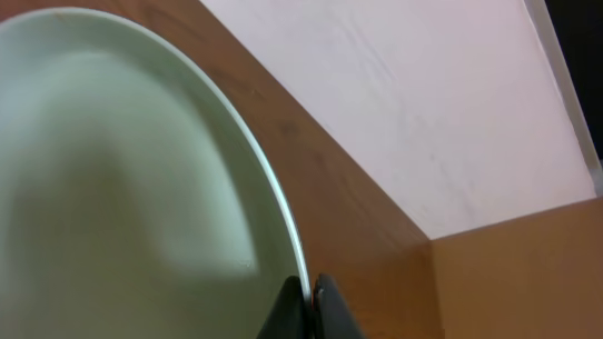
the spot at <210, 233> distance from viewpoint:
4.3 in.
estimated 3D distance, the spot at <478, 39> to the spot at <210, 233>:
22.0 in.
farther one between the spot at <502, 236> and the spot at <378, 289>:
The spot at <502, 236>.
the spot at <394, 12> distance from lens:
19.8 in.
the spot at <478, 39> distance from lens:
21.1 in.
